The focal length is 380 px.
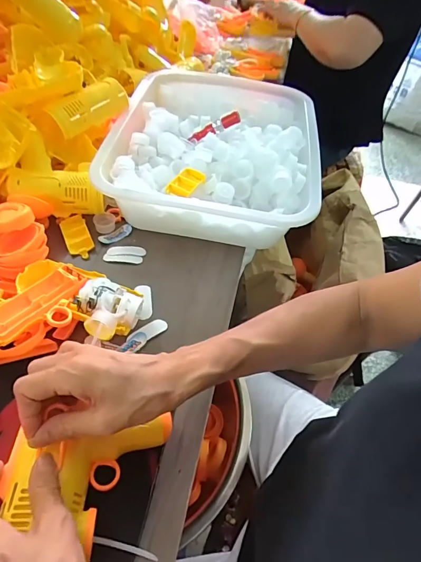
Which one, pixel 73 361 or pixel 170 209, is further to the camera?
pixel 170 209

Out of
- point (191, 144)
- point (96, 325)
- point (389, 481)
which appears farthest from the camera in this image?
point (191, 144)

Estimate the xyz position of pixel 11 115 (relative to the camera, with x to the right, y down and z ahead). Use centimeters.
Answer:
(-26.2, -21.7, 49.5)

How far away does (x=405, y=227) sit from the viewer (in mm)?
1648

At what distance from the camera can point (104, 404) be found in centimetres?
27.0

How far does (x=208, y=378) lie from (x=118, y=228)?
309 millimetres

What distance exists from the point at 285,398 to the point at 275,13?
0.933 meters

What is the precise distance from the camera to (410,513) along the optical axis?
19.3cm

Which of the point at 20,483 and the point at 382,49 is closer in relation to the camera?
the point at 20,483

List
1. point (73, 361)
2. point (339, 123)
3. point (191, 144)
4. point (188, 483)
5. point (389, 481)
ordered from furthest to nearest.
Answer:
point (339, 123), point (191, 144), point (188, 483), point (73, 361), point (389, 481)

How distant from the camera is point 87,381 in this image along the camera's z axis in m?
0.268

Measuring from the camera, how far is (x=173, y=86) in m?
0.670

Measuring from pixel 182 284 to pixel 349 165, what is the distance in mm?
876

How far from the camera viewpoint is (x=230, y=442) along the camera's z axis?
1.931 feet

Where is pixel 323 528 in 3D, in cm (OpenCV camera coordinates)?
(7.4, 16.3, 24.8)

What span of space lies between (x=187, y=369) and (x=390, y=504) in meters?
0.156

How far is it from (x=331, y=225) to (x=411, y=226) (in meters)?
0.907

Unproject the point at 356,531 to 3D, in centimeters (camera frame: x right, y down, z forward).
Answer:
(8.4, 14.4, 21.7)

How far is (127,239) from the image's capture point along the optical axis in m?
0.524

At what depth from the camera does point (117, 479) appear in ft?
1.030

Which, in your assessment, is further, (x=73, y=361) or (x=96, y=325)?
(x=96, y=325)

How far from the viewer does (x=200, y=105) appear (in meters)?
0.698

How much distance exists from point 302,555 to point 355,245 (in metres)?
0.592
